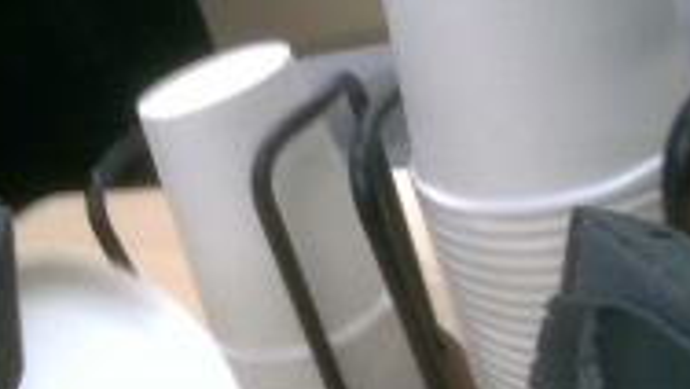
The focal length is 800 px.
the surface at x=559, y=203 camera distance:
7.4 inches
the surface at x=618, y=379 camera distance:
3.6 inches
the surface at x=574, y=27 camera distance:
7.1 inches
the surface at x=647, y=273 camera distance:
3.5 inches
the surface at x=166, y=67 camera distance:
62.2 inches
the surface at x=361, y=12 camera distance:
75.7 inches
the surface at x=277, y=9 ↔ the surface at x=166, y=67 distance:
20.9 inches
